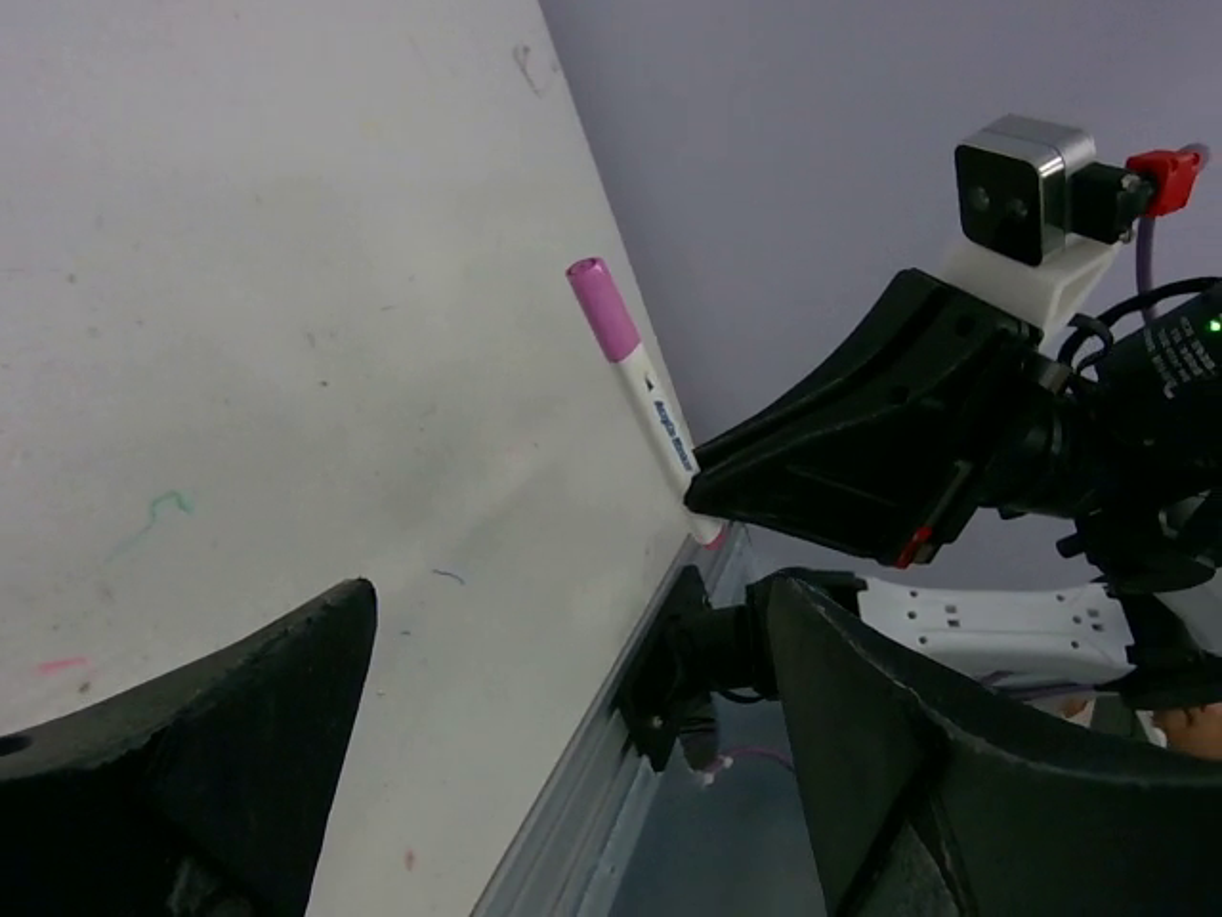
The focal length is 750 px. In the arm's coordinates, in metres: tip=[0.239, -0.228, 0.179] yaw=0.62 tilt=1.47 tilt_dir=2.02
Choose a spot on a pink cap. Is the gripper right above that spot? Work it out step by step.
Pink cap: pixel (617, 335)
Going straight down, the gripper lands at: (83, 690)
Offset right in the image ≈ 0.030 m
Offset up in the image ≈ 0.092 m
Image right, in the arm's axes = (cos(yaw), sin(yaw)) = (cos(0.62), sin(0.62)) = (0.814, 0.581)
Image up, in the arm's axes = (-sin(yaw), cos(yaw)) = (-0.581, 0.814)
Move = offset right × image right + offset up × image up = 0.030 × (0.814, 0.581) + 0.092 × (-0.581, 0.814) = (-0.029, 0.092) m
New position = tip + move = (0.239, -0.228) + (-0.029, 0.092) = (0.210, -0.136) m
Length of the move = √((-0.029)² + 0.092²) = 0.096 m
Lined up (within 0.02 m)? 0.096 ≥ 0.02, so no
